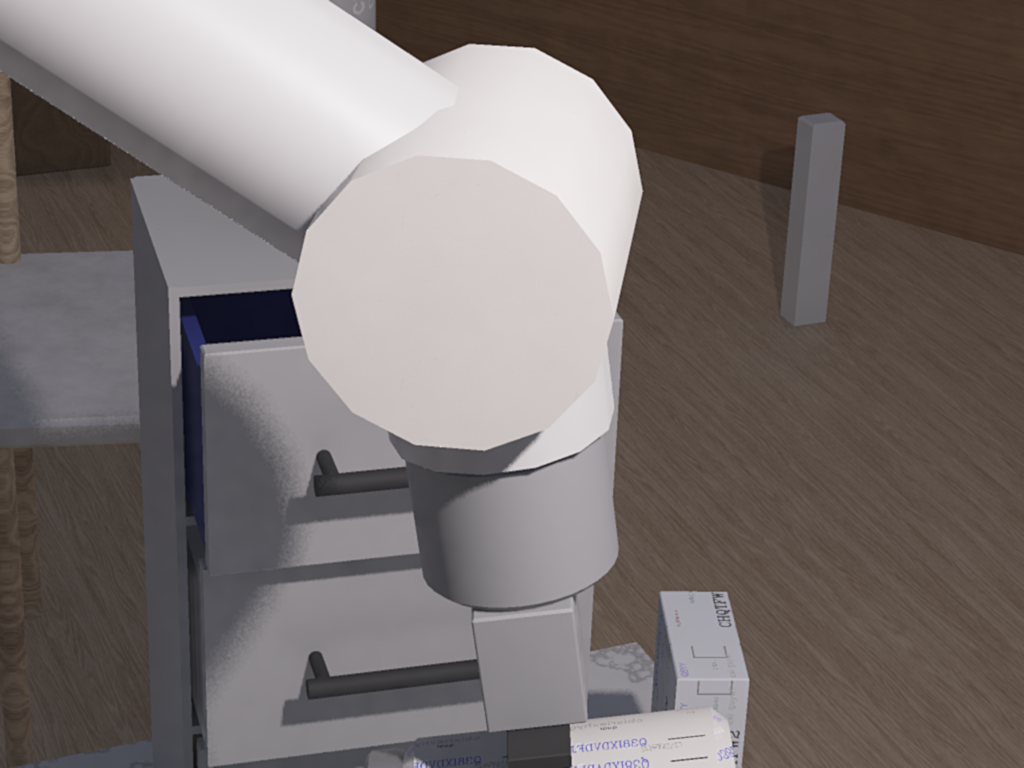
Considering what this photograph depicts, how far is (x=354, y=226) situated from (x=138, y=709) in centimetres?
199.7

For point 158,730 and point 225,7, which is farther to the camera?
point 158,730

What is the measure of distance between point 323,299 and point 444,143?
0.07 m

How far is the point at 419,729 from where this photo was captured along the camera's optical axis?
1.33 meters

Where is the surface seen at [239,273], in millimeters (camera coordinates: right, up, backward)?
(-141, 57, -1243)

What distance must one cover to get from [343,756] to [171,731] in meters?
0.11

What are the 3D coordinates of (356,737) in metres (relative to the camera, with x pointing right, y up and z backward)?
(-0.086, -0.195, -1.323)

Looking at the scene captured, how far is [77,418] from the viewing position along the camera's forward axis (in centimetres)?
231.6

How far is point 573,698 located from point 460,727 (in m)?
0.49

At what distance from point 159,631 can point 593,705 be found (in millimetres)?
342

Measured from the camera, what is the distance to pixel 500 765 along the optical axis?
89.5 cm

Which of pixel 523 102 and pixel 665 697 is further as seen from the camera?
pixel 665 697

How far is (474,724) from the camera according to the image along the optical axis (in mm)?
1340

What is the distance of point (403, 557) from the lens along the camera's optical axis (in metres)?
1.28

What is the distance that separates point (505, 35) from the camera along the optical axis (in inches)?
174.69

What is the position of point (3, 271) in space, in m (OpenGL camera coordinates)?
(-0.556, 0.123, -2.622)

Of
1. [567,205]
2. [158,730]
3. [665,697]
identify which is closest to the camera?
[567,205]

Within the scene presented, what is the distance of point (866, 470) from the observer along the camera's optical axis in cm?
325.5

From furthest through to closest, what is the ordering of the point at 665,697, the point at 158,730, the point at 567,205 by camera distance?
the point at 158,730
the point at 665,697
the point at 567,205

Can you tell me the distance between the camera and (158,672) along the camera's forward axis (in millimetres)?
1446

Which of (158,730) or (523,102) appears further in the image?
(158,730)

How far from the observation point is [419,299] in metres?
0.77

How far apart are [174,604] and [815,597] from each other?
5.663 ft
